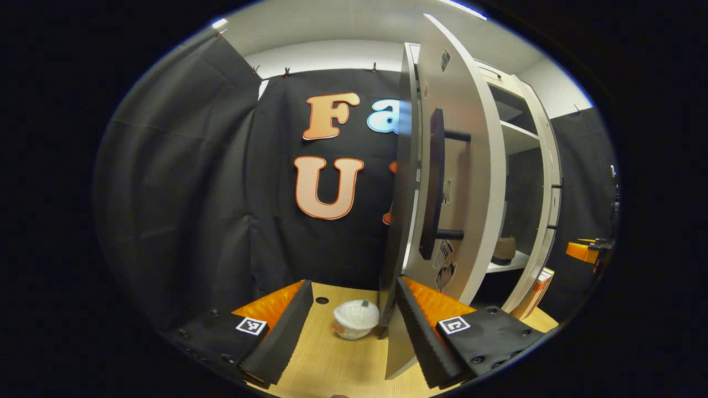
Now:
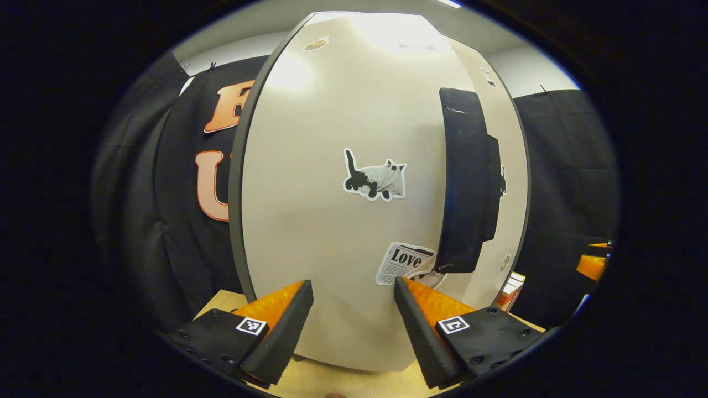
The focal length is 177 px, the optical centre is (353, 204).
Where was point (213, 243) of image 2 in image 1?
[305, 238]
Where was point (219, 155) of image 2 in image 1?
[322, 161]
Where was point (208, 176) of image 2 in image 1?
[309, 179]
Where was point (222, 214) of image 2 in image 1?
[322, 213]
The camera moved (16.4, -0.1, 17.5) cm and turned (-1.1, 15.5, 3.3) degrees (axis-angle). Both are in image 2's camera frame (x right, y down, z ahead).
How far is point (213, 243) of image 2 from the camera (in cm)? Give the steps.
In image 1: (305, 238)
Lens distortion: too large to triangulate
Depth by eye ≈ 56.1 cm
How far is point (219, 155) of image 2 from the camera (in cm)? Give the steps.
In image 1: (322, 161)
Lens distortion: too large to triangulate
Depth by eye ≈ 51.2 cm
